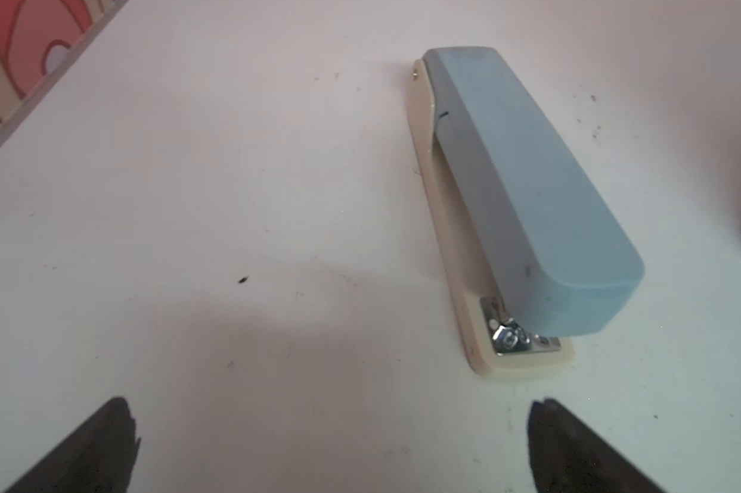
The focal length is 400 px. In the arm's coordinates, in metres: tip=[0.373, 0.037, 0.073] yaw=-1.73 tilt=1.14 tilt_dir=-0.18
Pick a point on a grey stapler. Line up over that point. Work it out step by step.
Grey stapler: pixel (536, 249)
Where the gripper would land: (317, 460)
Error right in the image ≈ 0.066 m
Error up in the image ≈ 0.045 m
Image right, in the arm's axes = (cos(yaw), sin(yaw)) = (cos(-1.73), sin(-1.73)) = (-0.159, -0.987)
Image up, in the arm's axes = (-sin(yaw), cos(yaw)) = (0.987, -0.159)
Move = error right × image right + error up × image up = 0.066 × (-0.159, -0.987) + 0.045 × (0.987, -0.159) = (0.034, -0.072) m
Target = tip + move = (0.373, 0.037) + (0.034, -0.072) = (0.407, -0.035) m
Length of the move = √(0.034² + (-0.072)²) = 0.080 m
Lined up before the move (within 0.02 m)? 0.080 ≥ 0.02, so no
